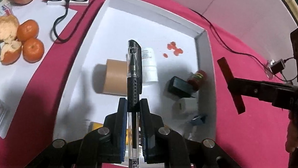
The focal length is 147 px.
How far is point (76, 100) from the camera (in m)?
0.214
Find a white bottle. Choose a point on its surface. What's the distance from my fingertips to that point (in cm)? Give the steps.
Where the fingertips would meet: pixel (131, 106), depth ≈ 13.1 cm
White bottle: pixel (149, 65), depth ≈ 23.7 cm
Forward = object depth − fingertip depth = 23.7 − 13.1 = 10.6 cm
Right of the fingertips ≈ 2.9 cm
Down from the fingertips ≈ -4.0 cm
Distance = √(forward² + right² + down²) = √(10.6² + 2.9² + (-4.0)²) = 11.7 cm
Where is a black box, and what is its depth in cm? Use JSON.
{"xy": [180, 85], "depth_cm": 25.3}
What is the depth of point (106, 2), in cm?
28.1
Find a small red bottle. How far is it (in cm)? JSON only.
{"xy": [198, 78], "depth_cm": 26.8}
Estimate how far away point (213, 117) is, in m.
0.231
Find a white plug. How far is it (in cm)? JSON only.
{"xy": [185, 105], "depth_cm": 23.6}
